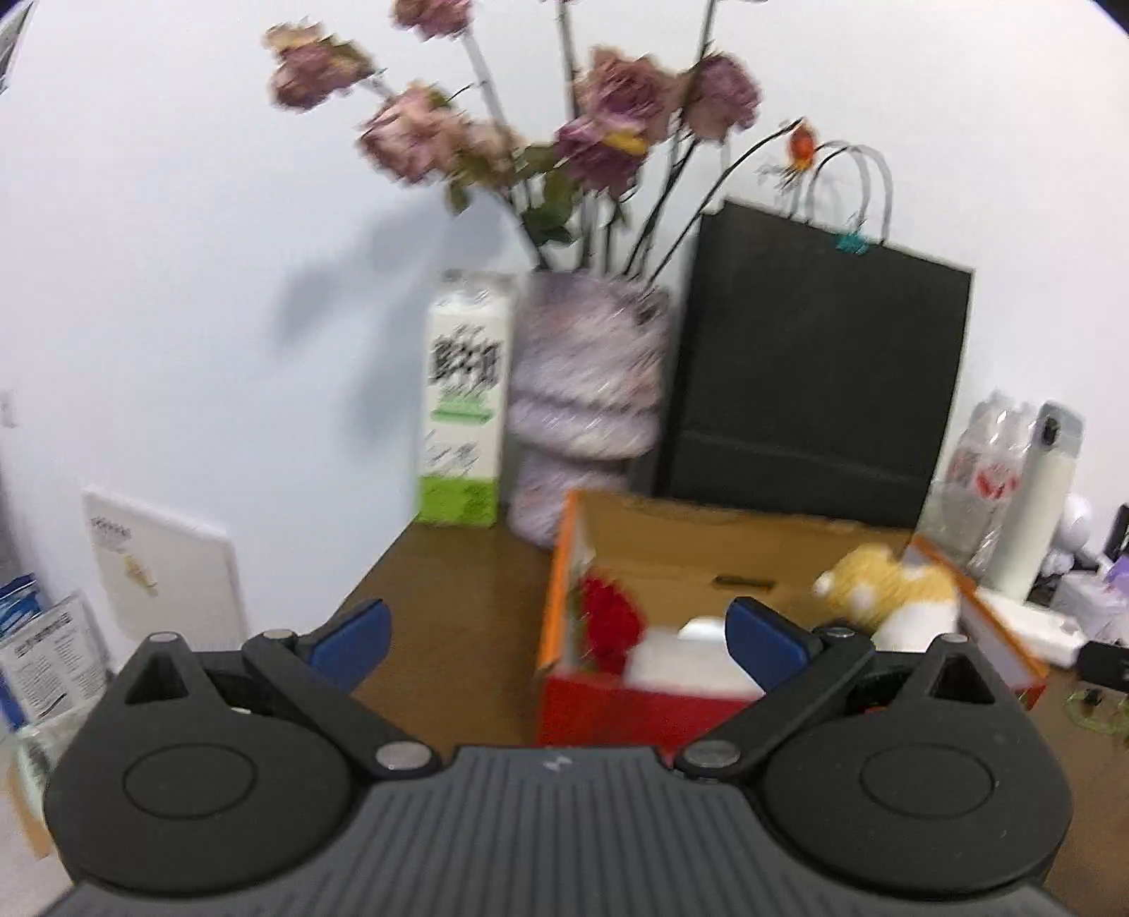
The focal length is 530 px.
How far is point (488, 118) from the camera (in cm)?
46.2
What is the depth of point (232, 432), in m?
0.621
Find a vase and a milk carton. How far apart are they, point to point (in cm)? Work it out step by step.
Vase: pixel (590, 338), depth ≈ 40.3 cm
Milk carton: pixel (472, 313), depth ≈ 43.4 cm
Gap in the image plane ≈ 10.4 cm
Depth gap = 43.4 − 40.3 = 3.1 cm
Total distance = √(gap in the image plane² + depth gap²) = √(10.4² + 3.1²) = 10.9 cm
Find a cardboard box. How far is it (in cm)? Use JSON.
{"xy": [684, 559], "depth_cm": 44.4}
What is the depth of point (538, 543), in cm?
47.9
